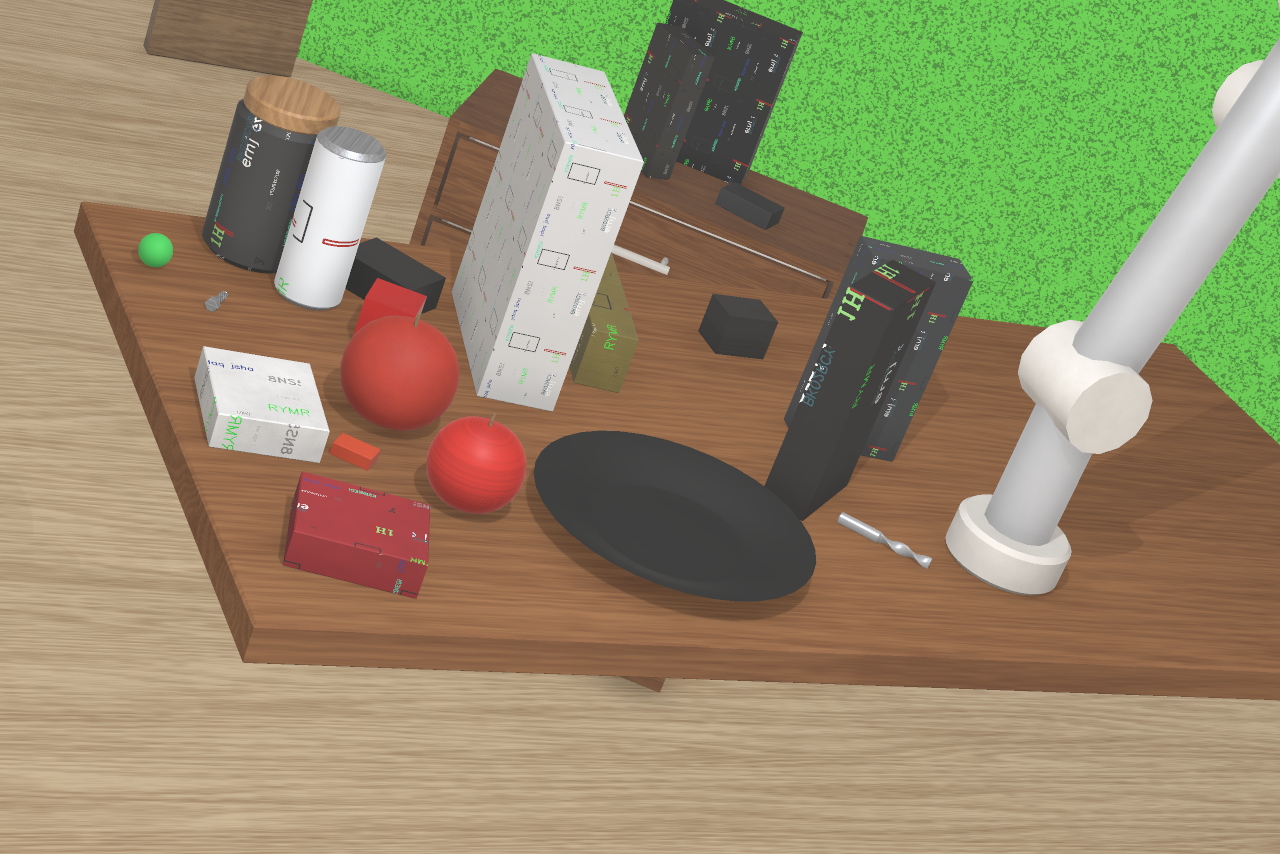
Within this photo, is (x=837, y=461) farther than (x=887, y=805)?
No

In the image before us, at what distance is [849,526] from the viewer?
1775 millimetres

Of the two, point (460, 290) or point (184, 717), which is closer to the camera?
point (460, 290)

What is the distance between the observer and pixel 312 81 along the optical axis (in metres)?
4.666

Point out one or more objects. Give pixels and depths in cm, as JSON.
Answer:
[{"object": "block", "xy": [355, 451], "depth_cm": 161.2}, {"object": "jar", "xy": [265, 170], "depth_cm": 177.2}]

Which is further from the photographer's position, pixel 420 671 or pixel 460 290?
pixel 420 671

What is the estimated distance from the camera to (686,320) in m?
2.012

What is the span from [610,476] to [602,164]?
225 millimetres

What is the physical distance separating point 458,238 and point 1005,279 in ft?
6.087

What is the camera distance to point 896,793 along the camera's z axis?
10.362 feet

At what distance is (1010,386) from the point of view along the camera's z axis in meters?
2.125

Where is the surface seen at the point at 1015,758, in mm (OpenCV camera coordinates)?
(532, 469, 3338)

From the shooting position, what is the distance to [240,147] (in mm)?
1775

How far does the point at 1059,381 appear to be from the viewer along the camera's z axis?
1715mm

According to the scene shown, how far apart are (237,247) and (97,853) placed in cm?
98.6

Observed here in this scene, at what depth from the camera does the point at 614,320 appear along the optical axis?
1.841 metres

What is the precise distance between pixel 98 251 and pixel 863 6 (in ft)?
9.581

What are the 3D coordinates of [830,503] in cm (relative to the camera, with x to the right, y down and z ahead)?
(14.6, 5.9, 180.5)
